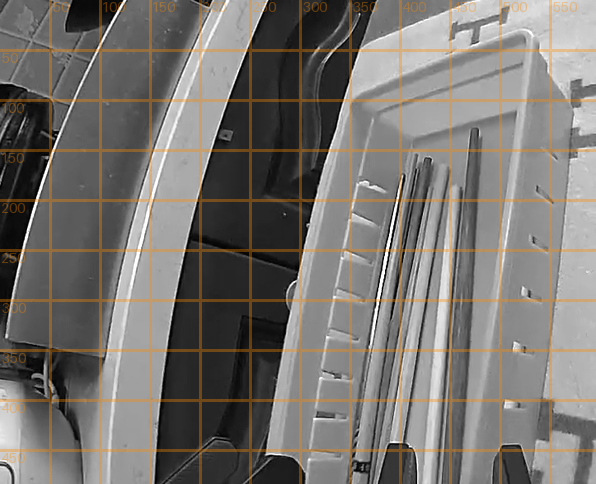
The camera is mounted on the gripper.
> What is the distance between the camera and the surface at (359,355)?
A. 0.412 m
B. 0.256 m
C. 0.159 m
B.
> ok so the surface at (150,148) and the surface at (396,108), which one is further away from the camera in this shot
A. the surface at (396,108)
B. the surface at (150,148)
B.
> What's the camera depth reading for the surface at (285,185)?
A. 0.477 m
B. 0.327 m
A.
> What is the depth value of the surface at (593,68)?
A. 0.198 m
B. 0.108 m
A.
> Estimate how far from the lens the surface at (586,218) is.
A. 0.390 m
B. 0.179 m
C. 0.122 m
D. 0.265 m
B.
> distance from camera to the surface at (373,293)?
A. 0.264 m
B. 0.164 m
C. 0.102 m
A.
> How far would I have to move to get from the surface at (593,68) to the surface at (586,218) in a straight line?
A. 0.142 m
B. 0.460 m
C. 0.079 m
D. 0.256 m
C.
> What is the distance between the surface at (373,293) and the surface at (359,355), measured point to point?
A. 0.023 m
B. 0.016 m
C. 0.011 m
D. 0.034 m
D.
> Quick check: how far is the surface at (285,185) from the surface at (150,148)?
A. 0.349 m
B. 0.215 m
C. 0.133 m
C.
